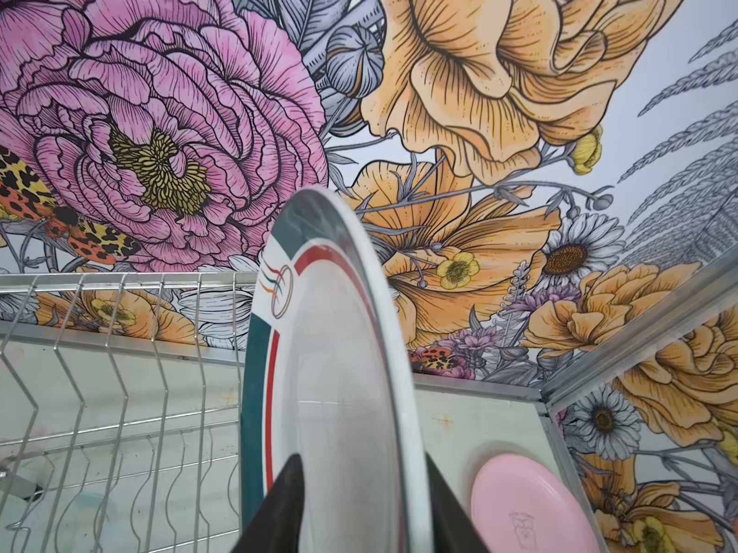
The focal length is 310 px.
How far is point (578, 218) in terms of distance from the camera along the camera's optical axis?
0.39 meters

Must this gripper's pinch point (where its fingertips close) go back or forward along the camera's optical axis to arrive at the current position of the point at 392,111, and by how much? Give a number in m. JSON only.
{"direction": "forward", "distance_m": 0.215}

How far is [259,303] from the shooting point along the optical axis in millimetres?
204

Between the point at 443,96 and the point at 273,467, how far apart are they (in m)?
0.32

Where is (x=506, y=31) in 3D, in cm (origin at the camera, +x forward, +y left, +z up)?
(27.0, -11.2, 18.9)

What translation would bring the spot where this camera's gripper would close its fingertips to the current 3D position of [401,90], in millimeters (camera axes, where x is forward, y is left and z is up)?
(204, -33, 215)

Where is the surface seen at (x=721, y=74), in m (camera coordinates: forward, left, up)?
(0.296, -0.310, 0.167)

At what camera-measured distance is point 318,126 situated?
12.27 inches

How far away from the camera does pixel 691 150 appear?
340 millimetres

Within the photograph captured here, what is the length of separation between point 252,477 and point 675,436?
23.96 inches

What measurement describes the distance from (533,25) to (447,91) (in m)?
0.07

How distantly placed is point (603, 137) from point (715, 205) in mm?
185

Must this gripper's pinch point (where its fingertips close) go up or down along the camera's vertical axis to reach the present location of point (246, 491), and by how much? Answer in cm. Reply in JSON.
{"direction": "down", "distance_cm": 7.2}

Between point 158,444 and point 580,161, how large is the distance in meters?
0.61

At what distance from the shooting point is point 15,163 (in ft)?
1.06

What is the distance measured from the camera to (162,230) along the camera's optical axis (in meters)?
0.38

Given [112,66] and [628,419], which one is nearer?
[112,66]

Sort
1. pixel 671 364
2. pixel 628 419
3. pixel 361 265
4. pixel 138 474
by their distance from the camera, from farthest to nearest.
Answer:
pixel 628 419, pixel 671 364, pixel 138 474, pixel 361 265

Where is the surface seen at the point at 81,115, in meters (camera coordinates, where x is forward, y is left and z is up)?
(0.296, 0.278, 0.145)

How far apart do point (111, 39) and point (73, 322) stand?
448 millimetres

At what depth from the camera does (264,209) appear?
36.9 cm

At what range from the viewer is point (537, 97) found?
303 millimetres

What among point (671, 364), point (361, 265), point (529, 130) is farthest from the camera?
point (671, 364)

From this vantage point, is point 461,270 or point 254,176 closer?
point 254,176

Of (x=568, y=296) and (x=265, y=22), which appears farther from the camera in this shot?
(x=568, y=296)

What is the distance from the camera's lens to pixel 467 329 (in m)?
0.53

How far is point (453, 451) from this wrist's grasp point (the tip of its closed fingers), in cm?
50.3
